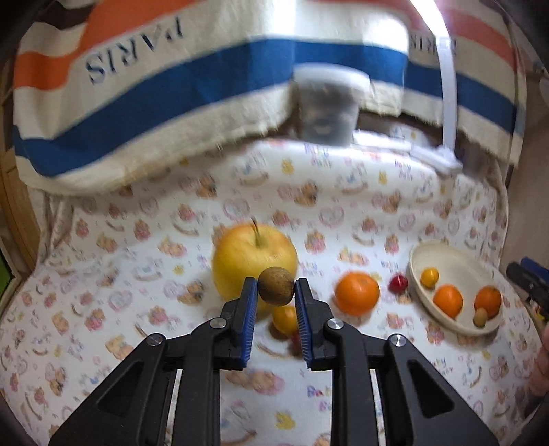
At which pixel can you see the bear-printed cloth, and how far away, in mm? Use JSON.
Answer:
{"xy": [137, 274], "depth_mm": 234}

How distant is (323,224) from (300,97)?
0.179m

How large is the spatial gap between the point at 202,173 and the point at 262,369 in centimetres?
23.2

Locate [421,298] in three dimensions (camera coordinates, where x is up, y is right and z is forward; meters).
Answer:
(-0.087, 0.183, 0.204)

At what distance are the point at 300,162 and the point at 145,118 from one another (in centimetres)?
18.9

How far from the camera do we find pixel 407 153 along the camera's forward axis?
0.950ft

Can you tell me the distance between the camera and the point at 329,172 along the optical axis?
9.89 inches

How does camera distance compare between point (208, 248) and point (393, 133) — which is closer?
point (208, 248)

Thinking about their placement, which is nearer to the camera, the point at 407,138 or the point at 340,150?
the point at 340,150

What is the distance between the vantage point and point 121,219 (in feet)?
0.887

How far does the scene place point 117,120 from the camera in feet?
0.539

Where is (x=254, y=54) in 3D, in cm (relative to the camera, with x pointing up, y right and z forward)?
(17.9, -2.0, 16.2)

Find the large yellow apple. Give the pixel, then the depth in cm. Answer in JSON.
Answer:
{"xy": [247, 257], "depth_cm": 18.0}

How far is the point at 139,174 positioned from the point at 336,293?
0.825 ft

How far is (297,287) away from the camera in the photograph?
4.31 inches

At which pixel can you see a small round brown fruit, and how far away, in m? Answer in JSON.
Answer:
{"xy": [276, 285], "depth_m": 0.116}

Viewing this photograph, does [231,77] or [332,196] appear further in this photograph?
[332,196]

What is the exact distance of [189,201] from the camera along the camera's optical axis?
271mm

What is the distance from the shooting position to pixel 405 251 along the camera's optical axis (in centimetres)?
30.3

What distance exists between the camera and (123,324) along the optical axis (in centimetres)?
17.0
